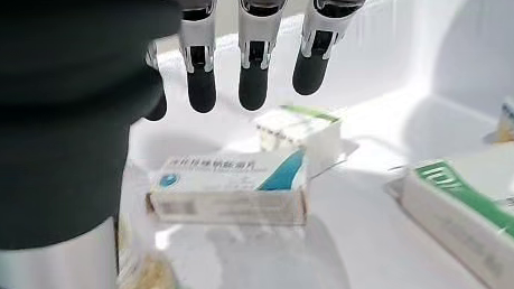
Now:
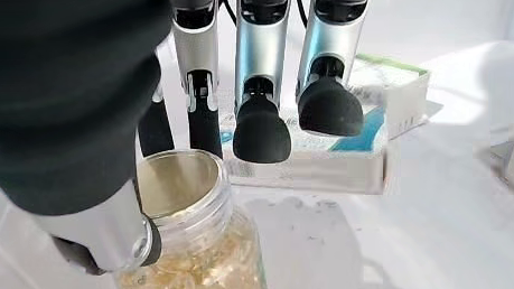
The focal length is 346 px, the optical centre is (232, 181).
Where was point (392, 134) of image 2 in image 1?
[311, 174]
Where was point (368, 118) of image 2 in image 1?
[289, 161]
